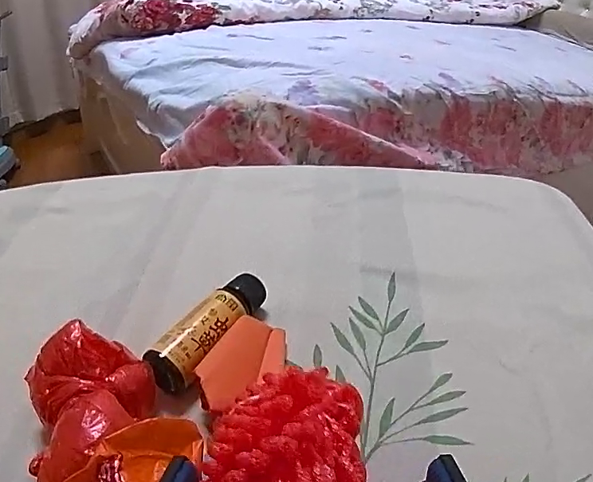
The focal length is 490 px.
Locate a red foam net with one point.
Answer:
[285, 460]

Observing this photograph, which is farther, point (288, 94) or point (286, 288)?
point (288, 94)

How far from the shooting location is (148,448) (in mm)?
145

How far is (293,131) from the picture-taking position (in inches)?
22.53

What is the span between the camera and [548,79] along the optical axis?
0.915m

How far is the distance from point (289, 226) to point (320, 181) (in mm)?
70

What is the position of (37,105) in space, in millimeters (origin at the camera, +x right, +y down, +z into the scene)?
(-1471, -847, 2489)

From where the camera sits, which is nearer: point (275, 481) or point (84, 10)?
point (275, 481)

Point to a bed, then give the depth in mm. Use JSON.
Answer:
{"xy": [393, 86], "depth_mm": 701}

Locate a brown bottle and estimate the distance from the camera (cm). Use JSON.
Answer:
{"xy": [206, 333], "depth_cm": 21.4}

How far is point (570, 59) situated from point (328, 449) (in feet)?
4.722

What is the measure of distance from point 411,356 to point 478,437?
0.053 m

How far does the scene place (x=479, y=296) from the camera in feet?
0.850

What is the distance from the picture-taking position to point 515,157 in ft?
2.868

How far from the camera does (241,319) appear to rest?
0.227m

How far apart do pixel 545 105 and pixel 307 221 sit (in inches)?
29.64

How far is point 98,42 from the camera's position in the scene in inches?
52.40

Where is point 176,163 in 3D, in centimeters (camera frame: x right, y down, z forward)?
(-13.0, -8.8, 52.7)

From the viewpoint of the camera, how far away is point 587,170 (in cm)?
104.2

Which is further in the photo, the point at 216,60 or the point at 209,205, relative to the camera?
the point at 216,60
